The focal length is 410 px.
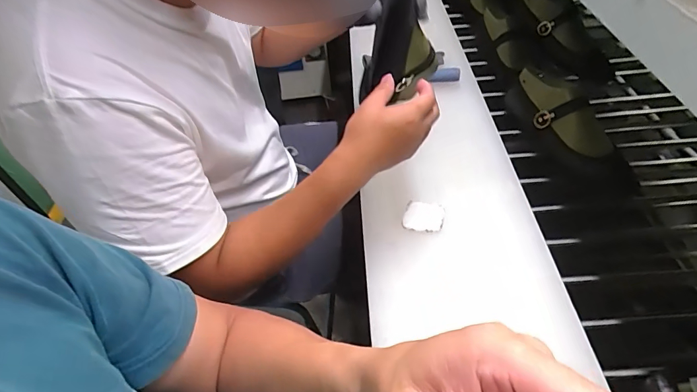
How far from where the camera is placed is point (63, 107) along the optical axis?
0.337m

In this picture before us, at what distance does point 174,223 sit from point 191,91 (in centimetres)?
15.0

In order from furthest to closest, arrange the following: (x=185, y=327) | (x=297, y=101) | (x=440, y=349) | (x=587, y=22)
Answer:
(x=297, y=101)
(x=587, y=22)
(x=185, y=327)
(x=440, y=349)

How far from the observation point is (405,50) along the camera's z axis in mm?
577

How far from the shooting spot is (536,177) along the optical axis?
2.296ft

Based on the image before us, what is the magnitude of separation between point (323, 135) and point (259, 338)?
2.448ft

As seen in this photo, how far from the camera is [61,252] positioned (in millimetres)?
254

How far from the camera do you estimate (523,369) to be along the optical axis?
0.521 feet

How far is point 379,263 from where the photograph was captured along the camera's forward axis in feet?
1.880

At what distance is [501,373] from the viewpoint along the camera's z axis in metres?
0.163

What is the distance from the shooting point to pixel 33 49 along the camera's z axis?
1.093ft

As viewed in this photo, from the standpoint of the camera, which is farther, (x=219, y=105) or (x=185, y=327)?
(x=219, y=105)

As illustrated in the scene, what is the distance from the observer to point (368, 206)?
1.708ft

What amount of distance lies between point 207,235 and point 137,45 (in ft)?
0.684

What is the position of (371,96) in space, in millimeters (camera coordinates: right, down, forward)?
(28, -122, 493)

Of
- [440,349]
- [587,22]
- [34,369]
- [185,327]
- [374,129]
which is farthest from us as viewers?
[587,22]

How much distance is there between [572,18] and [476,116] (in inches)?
15.13

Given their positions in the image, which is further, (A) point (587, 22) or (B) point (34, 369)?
(A) point (587, 22)

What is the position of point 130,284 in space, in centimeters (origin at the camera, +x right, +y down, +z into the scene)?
(-16.0, 6.5, 29.8)

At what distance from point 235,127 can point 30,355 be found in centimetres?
37.3

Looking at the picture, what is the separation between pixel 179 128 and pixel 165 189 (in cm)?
6.4

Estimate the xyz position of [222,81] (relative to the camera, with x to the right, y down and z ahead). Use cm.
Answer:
(-16.9, -15.4, 54.5)

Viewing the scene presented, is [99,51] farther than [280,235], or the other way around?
[280,235]
